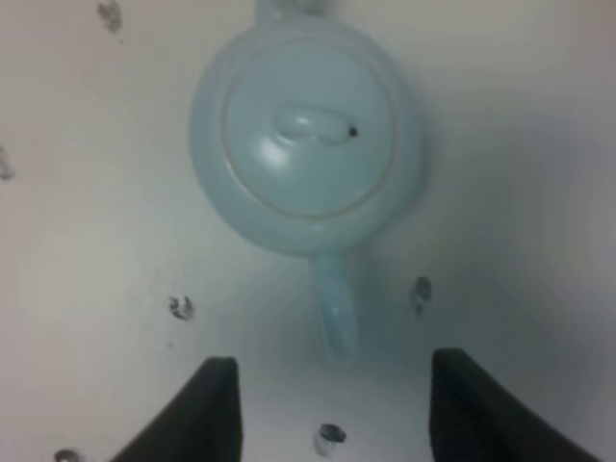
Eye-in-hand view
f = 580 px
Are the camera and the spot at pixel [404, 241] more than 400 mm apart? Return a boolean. False
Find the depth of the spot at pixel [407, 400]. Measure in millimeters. ~248 mm.
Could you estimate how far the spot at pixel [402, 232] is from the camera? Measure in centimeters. ~24.6 cm.
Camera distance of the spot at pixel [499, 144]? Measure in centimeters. ~25.0 cm.
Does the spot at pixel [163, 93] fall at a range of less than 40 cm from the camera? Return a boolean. True
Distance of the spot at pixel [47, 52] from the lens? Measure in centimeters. ~22.5 cm.
